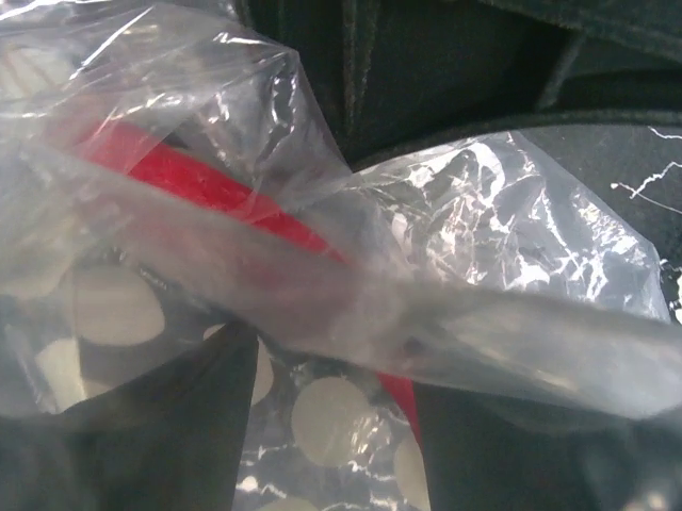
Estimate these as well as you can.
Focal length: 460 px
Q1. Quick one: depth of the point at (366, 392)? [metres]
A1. About 0.177 metres

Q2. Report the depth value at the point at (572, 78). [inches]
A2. About 3.2 inches

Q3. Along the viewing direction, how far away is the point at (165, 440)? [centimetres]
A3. About 7.0 centimetres

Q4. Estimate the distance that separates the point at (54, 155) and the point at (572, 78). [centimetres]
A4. About 13.8 centimetres

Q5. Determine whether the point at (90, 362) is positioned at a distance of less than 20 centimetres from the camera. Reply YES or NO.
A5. YES

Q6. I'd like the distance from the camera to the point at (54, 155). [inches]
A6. About 5.4 inches

